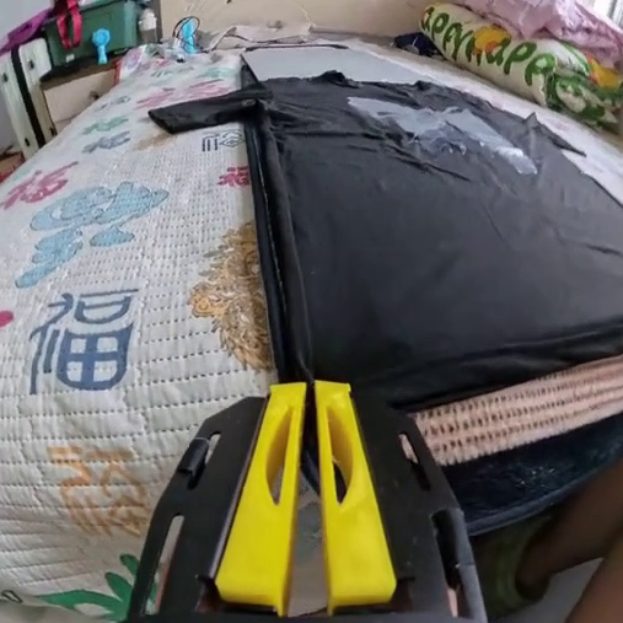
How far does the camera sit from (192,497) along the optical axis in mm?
72

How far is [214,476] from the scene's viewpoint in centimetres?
7.8

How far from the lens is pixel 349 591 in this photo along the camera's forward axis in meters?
0.051

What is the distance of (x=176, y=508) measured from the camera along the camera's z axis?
2.70 inches

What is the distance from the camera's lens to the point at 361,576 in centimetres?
5.4

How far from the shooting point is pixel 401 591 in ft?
0.168

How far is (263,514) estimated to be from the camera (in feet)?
0.224

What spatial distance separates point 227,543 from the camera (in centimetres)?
6.1

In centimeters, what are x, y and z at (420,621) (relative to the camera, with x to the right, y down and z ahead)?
(1.9, 4.9, 4.0)

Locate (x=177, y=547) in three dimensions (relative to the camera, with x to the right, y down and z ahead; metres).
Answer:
(-0.029, 0.049, 0.058)

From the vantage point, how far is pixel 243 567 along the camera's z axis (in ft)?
0.183

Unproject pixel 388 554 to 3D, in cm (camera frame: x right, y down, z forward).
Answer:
(1.6, 4.9, 5.8)
